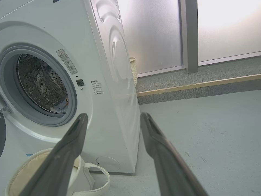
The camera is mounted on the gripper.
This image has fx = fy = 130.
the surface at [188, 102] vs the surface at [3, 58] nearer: The surface at [3, 58].
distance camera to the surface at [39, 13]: 32.9 centimetres.
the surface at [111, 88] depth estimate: 44.7 centimetres.
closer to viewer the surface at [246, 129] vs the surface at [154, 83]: The surface at [246, 129].
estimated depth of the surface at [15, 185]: 47.2 centimetres.
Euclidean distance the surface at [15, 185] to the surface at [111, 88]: 56.2 centimetres.
